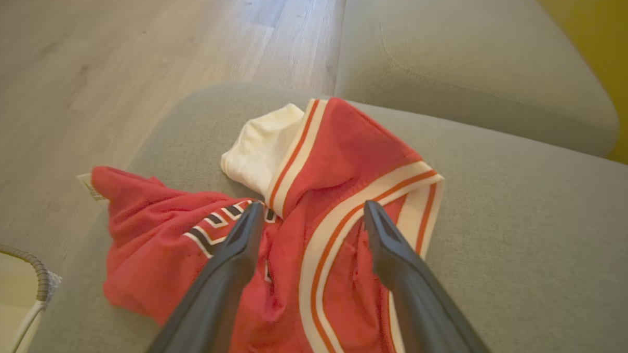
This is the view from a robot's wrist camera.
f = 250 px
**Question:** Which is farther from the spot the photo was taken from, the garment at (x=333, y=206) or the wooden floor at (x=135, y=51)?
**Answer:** The wooden floor is more distant.

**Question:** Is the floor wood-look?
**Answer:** Yes, it is.

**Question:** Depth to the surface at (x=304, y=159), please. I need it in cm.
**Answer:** Roughly 14.1 cm.

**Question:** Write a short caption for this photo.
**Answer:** A crumpled red garment with white and orange trim lies on a gray cushioned seat.

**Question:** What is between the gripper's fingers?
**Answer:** Red fabric with striped trim; unclear if it's gripped.

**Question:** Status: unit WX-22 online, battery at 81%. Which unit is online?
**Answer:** WX-22

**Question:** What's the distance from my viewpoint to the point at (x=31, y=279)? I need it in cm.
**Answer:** 32.1 cm or so.

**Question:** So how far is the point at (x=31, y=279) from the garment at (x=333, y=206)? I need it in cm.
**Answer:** My estimate is 45.5 cm.

